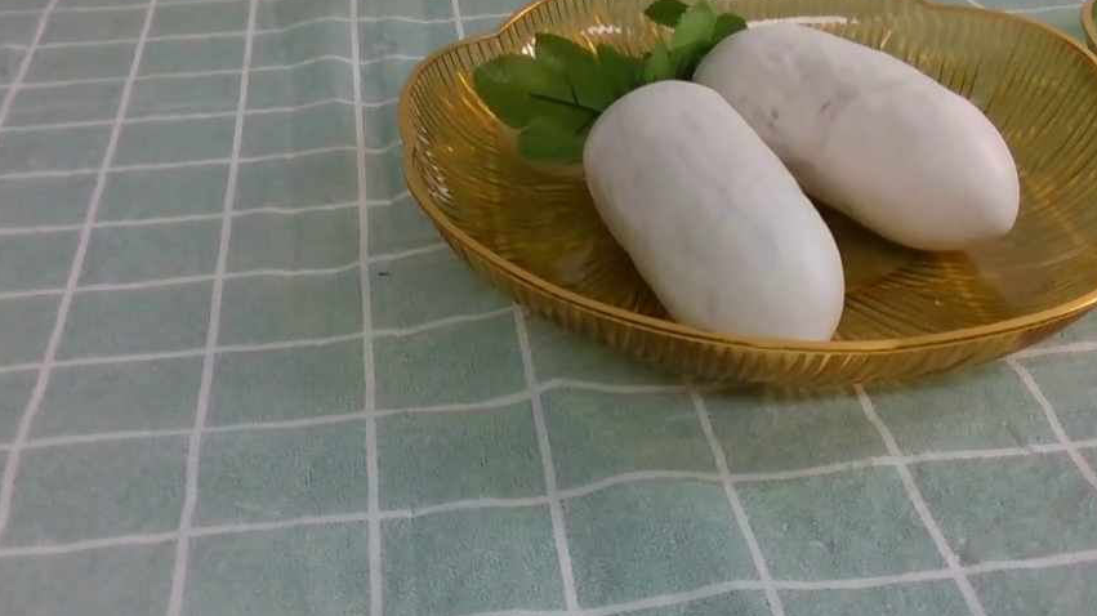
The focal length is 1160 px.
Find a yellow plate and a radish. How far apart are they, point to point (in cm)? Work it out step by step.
Yellow plate: at (944, 311), depth ≈ 36.6 cm
Radish: at (892, 150), depth ≈ 36.0 cm
Gap in the image plane ≈ 5.2 cm
Depth gap = 36.6 − 36.0 = 0.6 cm
Distance = √(gap in the image plane² + depth gap²) = √(5.2² + 0.6²) = 5.2 cm
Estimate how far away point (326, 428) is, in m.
0.33
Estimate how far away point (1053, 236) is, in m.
0.39
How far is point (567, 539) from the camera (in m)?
0.30
